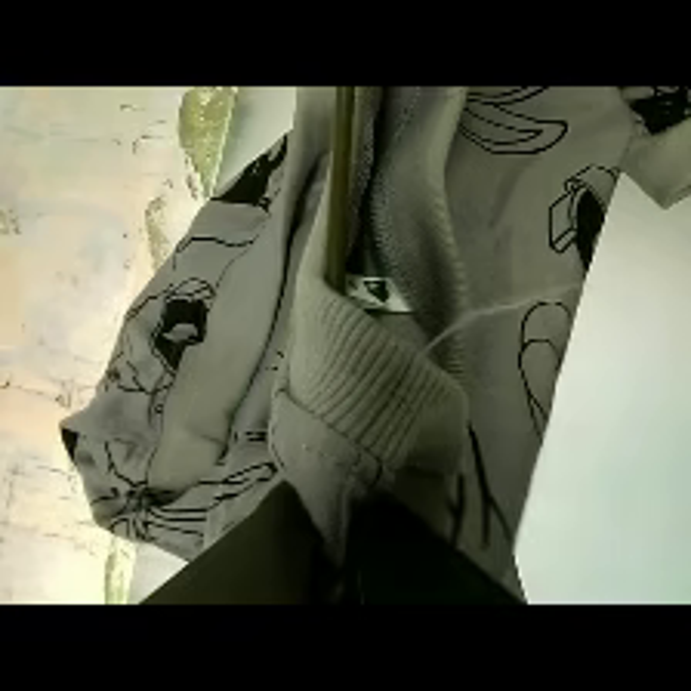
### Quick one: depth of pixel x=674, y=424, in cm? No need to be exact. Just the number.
40

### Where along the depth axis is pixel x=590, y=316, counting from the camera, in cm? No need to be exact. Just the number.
43

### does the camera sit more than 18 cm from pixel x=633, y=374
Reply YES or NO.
YES

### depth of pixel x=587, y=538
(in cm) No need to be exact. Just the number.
40

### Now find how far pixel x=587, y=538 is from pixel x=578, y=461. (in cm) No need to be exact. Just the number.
4

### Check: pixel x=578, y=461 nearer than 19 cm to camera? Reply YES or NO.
NO

